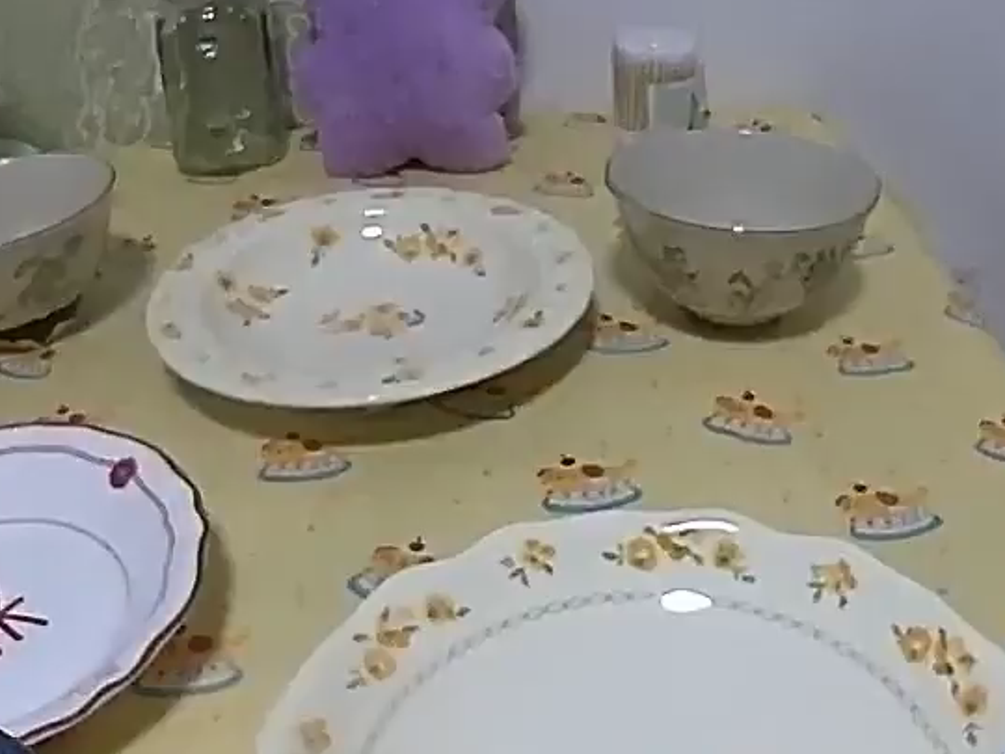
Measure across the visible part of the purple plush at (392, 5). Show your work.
Actual size ~ 12.8 cm
Endpoints: (306, 5), (509, 5)
Size in the image = 509 - 306 = 203 px
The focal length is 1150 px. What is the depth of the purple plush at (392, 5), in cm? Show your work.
Depth = focal length * actual size / size in the image = 1150 * 12.8 / 203 = 72.5 cm
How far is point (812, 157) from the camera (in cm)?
54.9
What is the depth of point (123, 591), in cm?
38.3
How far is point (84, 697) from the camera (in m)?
0.310
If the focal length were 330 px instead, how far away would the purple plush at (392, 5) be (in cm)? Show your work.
Depth = focal length * actual size / size in the image = 330 * 12.8 / 203 = 20.8 cm
